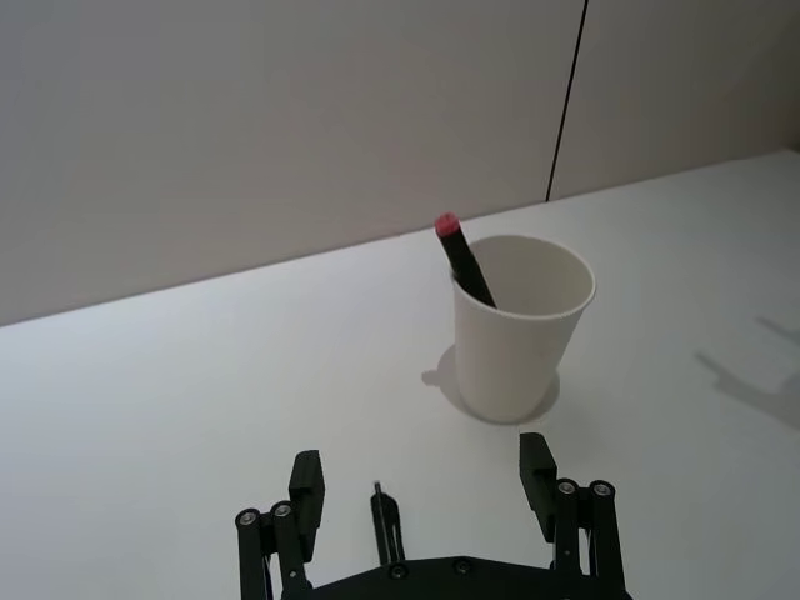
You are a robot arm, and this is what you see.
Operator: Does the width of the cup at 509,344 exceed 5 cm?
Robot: yes
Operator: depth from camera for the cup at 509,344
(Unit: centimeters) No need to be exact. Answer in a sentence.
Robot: The z-distance from the camera to the cup at 509,344 is 32 cm.
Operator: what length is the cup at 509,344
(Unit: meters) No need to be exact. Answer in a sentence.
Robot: At its longest, the cup at 509,344 measures roughly 0.14 m.
